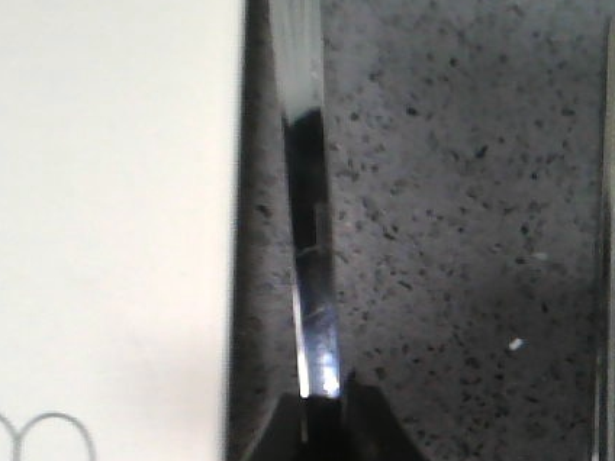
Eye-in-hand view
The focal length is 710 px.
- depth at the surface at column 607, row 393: 18.1 centimetres
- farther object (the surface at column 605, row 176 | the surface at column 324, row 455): the surface at column 605, row 176
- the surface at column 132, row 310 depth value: 20.0 centimetres
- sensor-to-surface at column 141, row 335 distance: 19.8 centimetres
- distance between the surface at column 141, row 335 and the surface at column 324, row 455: 11.1 centimetres
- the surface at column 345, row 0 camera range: 20.3 centimetres
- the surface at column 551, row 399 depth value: 18.4 centimetres
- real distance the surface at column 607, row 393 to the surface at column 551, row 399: 1.3 centimetres
